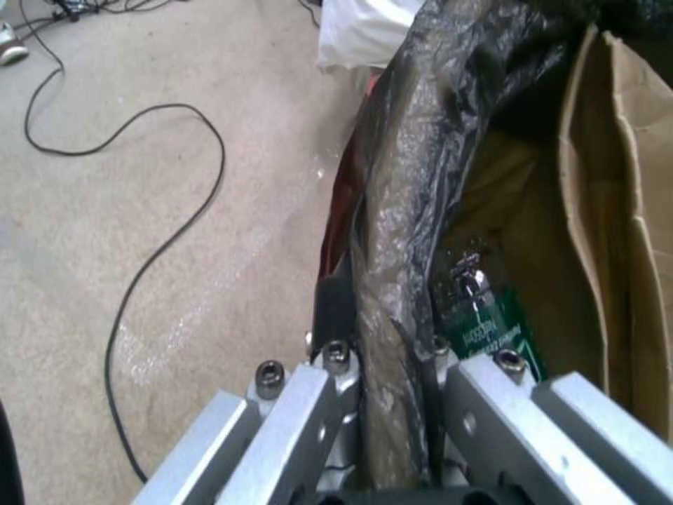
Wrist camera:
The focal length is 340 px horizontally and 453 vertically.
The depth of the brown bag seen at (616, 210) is 5.6 in.
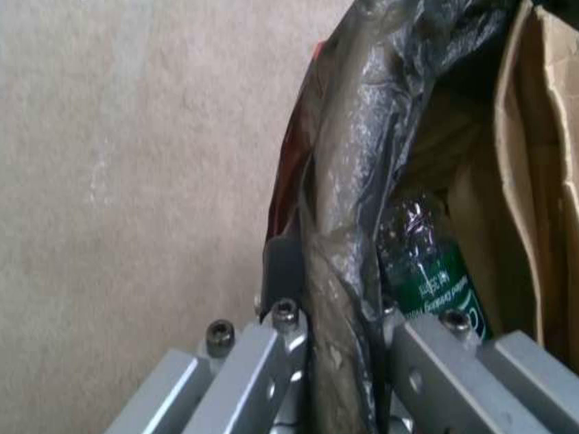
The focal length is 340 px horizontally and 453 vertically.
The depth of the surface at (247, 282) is 15.1 in.
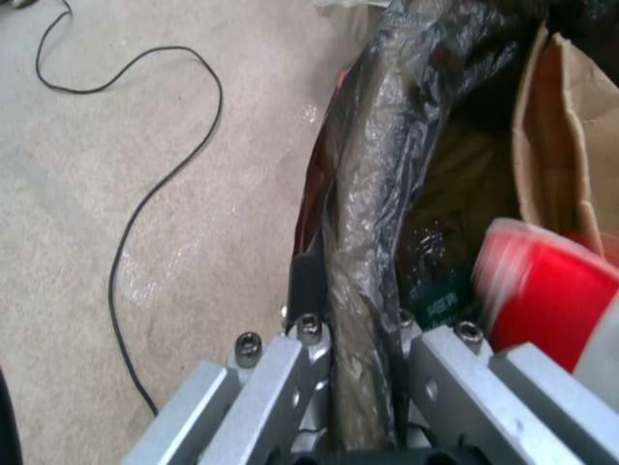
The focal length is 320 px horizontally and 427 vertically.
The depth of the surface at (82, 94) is 32.2 in.
